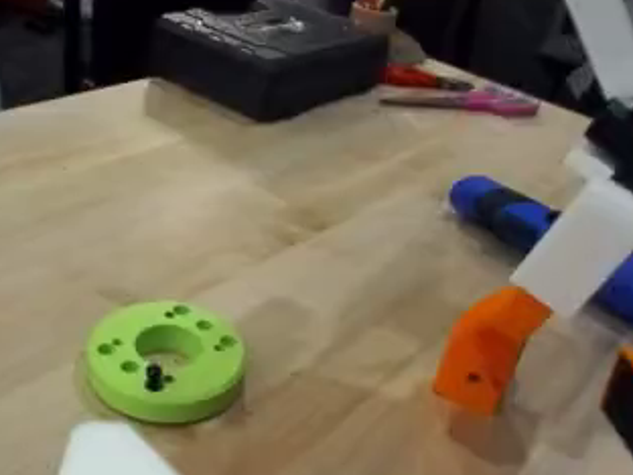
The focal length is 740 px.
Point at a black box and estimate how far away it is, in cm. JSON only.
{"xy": [276, 59], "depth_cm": 70.9}
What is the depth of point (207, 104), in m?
0.752
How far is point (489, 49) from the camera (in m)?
1.812
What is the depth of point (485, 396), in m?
0.430
